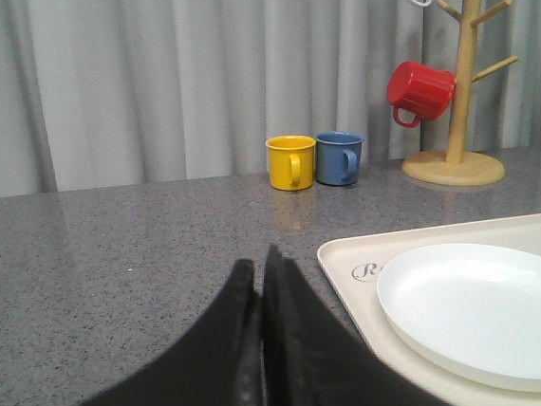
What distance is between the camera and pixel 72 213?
642 millimetres

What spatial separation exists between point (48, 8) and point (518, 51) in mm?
742

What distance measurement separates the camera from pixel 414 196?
65.4 cm

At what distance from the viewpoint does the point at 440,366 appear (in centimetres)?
33.3

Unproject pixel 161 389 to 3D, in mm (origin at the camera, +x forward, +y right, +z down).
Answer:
(64, -15, 25)

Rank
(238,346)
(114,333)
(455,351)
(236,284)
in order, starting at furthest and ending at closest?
(114,333)
(455,351)
(236,284)
(238,346)

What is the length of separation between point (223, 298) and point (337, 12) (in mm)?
709

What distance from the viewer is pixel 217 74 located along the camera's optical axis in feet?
2.338

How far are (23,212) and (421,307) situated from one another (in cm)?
54.0

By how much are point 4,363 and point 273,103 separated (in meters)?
0.516

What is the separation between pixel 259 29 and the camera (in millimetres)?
710

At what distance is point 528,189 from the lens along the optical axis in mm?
664

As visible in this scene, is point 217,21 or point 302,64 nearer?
point 217,21

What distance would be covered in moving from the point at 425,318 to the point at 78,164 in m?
0.560

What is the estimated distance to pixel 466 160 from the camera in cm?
76.0

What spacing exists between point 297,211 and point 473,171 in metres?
0.291

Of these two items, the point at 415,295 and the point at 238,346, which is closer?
the point at 238,346

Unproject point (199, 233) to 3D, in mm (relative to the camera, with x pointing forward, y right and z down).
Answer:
(570, -86, 38)

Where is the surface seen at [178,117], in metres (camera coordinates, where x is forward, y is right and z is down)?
(0.735, -0.146, -0.137)

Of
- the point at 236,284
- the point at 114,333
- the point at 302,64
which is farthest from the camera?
the point at 302,64

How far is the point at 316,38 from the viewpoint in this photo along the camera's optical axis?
737 mm

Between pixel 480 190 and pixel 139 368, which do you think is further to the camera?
pixel 480 190

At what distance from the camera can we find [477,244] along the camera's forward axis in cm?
46.5
